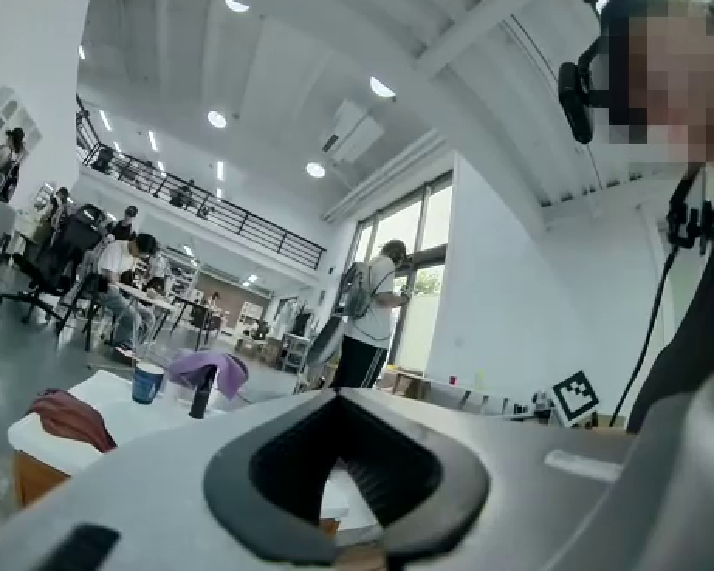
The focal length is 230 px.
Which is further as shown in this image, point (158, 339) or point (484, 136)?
point (158, 339)

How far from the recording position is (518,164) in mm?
1876

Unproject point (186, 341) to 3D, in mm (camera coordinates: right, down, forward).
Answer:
(-3082, 1056, 3572)

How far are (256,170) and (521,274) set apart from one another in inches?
282.27

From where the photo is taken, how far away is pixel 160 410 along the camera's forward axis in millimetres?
443

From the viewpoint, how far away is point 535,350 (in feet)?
6.512

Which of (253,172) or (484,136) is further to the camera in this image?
(253,172)

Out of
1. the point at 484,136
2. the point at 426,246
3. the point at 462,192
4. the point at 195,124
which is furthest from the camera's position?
the point at 195,124

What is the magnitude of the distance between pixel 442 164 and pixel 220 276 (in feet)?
21.797

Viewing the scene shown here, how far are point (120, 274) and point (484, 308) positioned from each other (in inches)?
147.62

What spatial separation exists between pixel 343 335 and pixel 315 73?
5.455 metres

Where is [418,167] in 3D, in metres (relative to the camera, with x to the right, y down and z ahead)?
(1.365, -2.513, 4.644)

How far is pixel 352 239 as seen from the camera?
678.8 centimetres

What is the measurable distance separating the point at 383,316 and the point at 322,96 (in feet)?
17.665

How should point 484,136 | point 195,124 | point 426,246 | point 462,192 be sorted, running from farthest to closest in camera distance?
1. point 195,124
2. point 426,246
3. point 462,192
4. point 484,136

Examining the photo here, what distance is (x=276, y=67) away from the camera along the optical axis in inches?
150.09

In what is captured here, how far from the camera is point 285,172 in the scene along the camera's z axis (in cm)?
669.3

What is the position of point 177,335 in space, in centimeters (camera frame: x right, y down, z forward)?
(-340.9, 99.0, 368.5)

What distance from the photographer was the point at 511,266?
2.515 meters

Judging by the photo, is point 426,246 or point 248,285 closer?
point 426,246

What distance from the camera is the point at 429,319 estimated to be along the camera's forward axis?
3.640 meters

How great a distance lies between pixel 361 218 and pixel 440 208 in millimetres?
3116

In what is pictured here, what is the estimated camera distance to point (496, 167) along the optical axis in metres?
1.705
